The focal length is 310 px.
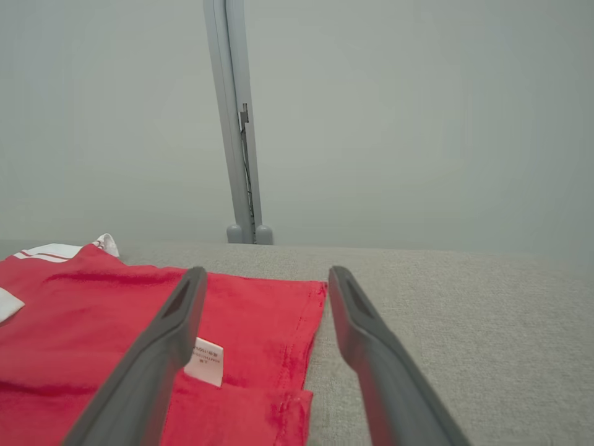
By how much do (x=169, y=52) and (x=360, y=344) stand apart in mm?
674

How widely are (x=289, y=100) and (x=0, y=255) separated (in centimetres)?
53.8

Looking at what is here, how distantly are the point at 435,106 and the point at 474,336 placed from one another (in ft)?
1.508

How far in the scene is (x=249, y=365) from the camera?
8.02 inches

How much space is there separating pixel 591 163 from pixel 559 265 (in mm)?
379

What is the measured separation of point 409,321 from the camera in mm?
258

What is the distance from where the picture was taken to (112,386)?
56mm

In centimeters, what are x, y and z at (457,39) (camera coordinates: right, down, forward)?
(25.7, -29.6, 53.7)

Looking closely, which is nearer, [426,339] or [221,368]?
[221,368]

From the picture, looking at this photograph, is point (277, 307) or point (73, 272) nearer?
point (277, 307)

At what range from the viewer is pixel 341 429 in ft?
0.562

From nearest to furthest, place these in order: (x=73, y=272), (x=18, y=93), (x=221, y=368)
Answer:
(x=221, y=368)
(x=73, y=272)
(x=18, y=93)

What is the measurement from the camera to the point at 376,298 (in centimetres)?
28.4

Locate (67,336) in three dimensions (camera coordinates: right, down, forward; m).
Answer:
(-0.186, 0.091, 0.218)

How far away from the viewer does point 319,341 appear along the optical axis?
0.232m

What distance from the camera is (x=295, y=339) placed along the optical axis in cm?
22.3

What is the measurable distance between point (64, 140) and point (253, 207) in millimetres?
480

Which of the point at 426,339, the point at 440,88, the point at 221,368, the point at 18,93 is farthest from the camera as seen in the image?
the point at 18,93

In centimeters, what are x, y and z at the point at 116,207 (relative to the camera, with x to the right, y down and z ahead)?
(-46.7, -4.1, 74.5)

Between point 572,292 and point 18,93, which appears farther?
point 18,93

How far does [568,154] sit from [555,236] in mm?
167

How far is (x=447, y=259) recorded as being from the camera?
0.360 m

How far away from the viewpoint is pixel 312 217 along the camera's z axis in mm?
701
